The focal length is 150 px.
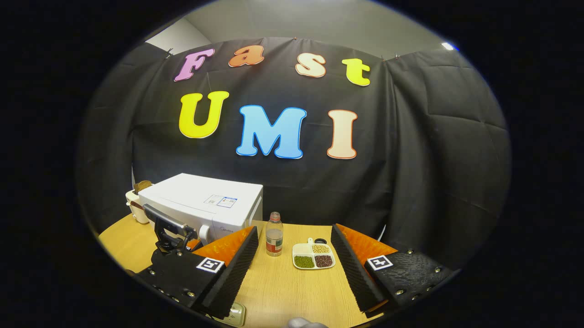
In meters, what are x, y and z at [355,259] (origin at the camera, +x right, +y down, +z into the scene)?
(0.044, 0.074, 0.076)

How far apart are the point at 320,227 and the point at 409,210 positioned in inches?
19.93

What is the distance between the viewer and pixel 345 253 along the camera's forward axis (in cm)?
9.5

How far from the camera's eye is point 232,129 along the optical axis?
0.69 metres

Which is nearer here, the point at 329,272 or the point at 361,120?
the point at 329,272

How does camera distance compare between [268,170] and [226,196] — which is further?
[268,170]

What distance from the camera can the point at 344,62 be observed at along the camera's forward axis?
26.26 inches

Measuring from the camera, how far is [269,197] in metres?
0.75

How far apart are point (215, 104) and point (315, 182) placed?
74.0 centimetres

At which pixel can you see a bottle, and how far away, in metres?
[274,234], 0.429 metres

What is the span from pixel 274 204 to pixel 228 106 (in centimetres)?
65.3

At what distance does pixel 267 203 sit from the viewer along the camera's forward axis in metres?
0.75

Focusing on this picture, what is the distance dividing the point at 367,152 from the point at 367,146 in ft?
0.13

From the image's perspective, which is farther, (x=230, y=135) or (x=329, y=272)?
(x=230, y=135)

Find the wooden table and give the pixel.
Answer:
(292, 291)

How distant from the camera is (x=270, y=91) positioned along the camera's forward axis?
0.68 meters

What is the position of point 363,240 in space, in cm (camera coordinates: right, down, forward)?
(6.1, 7.3, 10.2)

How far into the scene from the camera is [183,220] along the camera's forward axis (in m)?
0.29

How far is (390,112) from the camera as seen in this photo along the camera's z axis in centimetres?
68.0
